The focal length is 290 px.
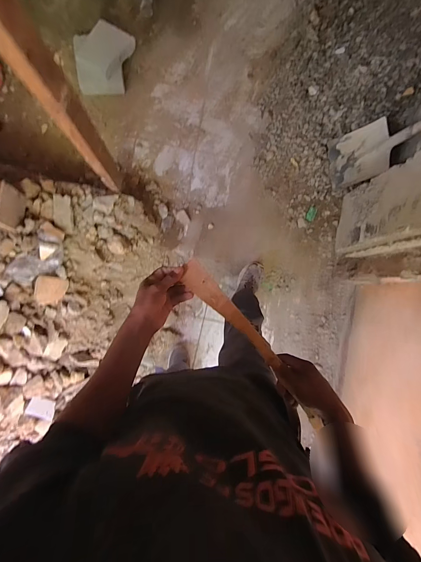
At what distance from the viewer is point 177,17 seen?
4.615 ft

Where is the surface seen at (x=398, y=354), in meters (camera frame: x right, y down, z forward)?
(0.679, 0.267, 1.052)

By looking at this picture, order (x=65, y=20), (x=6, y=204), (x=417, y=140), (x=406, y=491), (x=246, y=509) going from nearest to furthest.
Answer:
(x=246, y=509) < (x=406, y=491) < (x=6, y=204) < (x=417, y=140) < (x=65, y=20)

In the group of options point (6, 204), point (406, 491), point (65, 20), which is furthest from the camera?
point (65, 20)

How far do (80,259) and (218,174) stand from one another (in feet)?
2.49

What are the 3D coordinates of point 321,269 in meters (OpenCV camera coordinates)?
(0.542, -0.055, 1.422)

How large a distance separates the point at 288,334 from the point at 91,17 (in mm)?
1744

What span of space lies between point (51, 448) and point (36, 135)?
4.858 ft

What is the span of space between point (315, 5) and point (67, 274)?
1.73m

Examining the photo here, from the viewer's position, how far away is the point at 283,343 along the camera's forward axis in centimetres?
145.7

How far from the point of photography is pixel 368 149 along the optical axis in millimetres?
1252

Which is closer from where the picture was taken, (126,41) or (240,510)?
(240,510)

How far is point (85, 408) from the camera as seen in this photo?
0.44m

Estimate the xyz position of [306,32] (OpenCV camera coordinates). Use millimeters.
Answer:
(466, -1214, 1421)

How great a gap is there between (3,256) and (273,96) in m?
1.39

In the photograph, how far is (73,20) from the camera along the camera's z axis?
1.31m

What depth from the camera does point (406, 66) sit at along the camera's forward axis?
46.67 inches

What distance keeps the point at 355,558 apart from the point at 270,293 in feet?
4.13

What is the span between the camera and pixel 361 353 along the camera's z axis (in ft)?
4.12

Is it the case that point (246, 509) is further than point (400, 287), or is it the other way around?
point (400, 287)

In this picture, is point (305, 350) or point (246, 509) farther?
point (305, 350)

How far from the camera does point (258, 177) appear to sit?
1.44 meters

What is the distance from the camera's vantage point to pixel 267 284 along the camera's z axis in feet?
4.79
